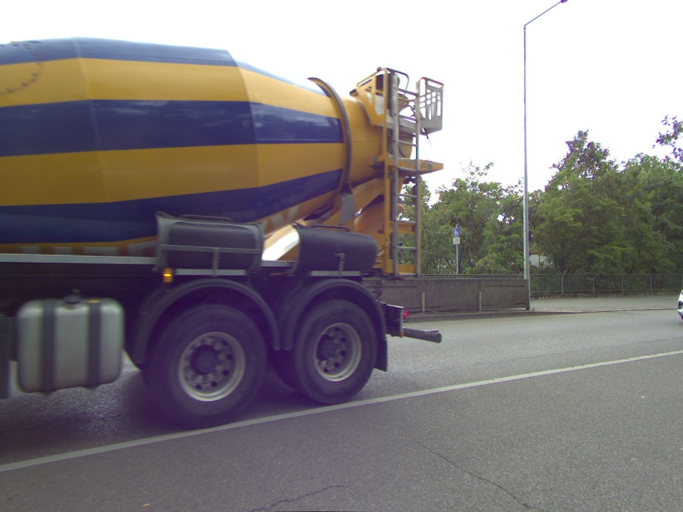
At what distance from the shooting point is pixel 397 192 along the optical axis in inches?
226

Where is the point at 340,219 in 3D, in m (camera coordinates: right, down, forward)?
(-0.02, -0.48, 5.71)

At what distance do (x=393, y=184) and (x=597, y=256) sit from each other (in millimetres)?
22324

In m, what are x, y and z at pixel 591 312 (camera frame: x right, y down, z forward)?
(7.37, 1.61, 12.89)

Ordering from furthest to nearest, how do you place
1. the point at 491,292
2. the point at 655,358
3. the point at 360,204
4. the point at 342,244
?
the point at 491,292 > the point at 655,358 > the point at 360,204 > the point at 342,244

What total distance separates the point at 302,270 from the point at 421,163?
7.16 ft

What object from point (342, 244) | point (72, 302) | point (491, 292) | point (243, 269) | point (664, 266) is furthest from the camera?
point (664, 266)

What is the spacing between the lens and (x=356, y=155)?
16.2 ft

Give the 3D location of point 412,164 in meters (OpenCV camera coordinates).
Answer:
(0.93, -1.17, 5.63)

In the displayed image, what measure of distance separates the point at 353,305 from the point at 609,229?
25316mm

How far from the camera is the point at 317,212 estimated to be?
4.64 meters

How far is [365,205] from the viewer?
18.9ft

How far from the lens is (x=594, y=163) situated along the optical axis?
30.1m

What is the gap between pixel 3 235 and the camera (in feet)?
10.9

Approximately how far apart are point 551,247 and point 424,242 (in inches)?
900

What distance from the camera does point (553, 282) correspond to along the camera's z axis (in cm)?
2470

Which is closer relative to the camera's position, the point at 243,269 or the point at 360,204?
the point at 243,269

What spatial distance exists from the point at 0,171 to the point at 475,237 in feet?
92.5

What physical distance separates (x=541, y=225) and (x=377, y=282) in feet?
77.4

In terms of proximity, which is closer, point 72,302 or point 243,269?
point 72,302

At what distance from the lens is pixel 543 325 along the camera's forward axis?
1002 centimetres

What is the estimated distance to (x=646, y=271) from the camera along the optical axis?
31.4 m
